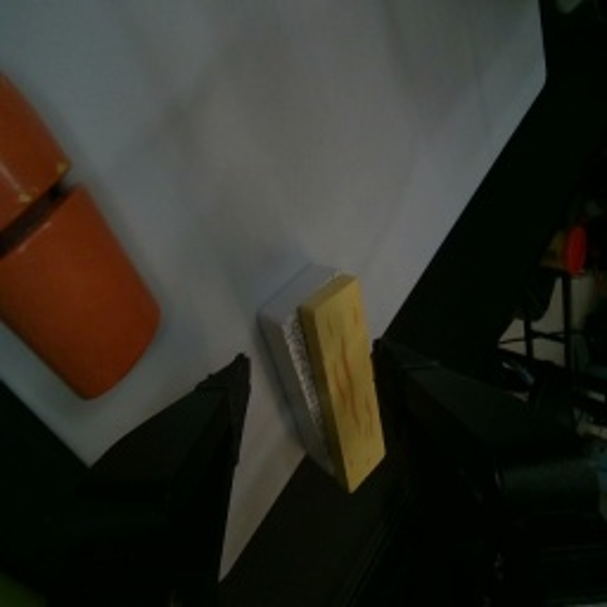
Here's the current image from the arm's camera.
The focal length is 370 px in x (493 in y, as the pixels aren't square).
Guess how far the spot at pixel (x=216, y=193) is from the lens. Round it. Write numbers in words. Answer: seven inches
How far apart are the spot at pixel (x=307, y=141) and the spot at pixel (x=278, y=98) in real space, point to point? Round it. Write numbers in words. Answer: one inch
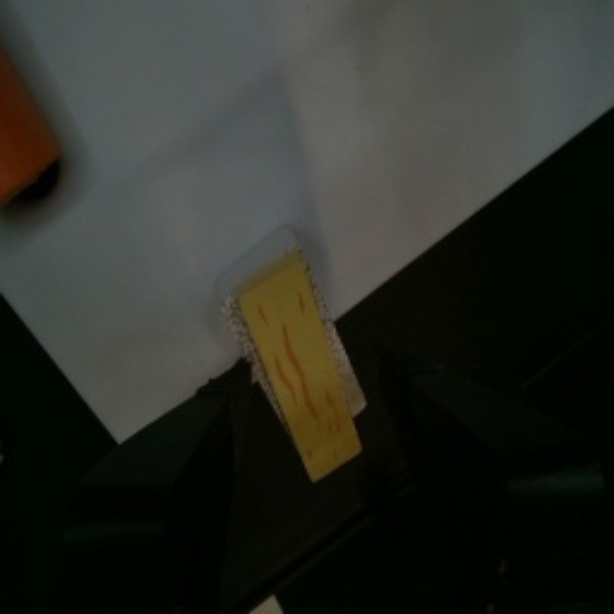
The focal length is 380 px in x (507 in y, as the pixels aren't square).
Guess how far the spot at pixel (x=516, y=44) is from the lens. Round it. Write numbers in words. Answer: seven inches
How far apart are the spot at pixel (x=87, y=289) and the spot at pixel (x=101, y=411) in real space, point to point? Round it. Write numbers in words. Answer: two inches
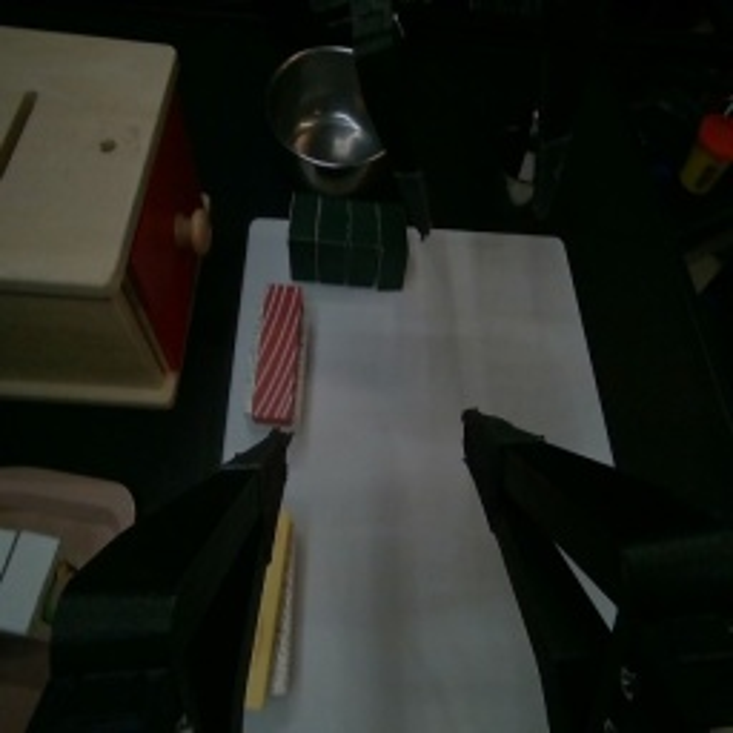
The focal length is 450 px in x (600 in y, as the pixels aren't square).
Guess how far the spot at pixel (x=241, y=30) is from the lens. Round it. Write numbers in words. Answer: nineteen inches
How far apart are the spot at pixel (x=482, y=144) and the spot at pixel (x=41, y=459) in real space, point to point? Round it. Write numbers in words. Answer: seventeen inches
